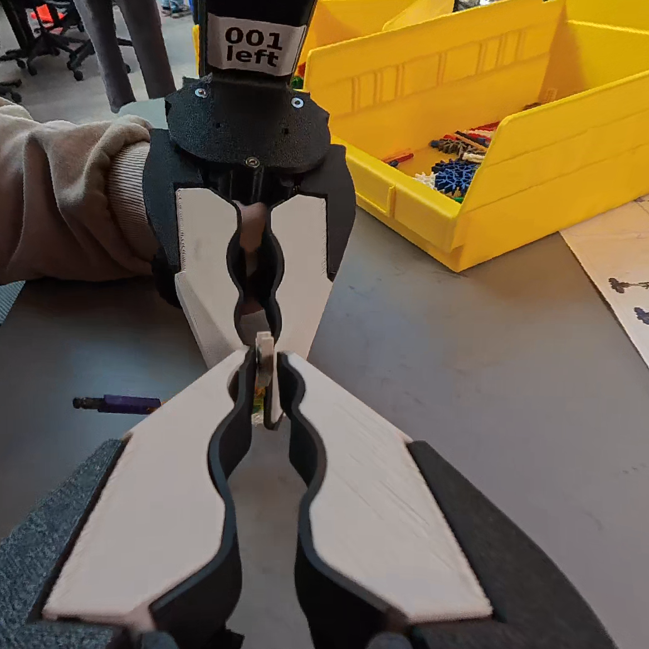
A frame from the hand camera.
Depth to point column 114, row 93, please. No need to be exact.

234 cm

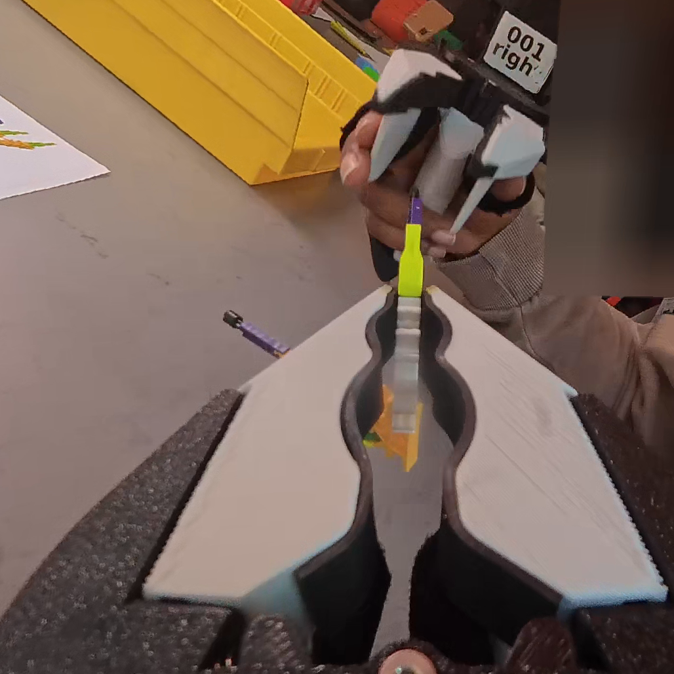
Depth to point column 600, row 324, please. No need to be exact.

41 cm

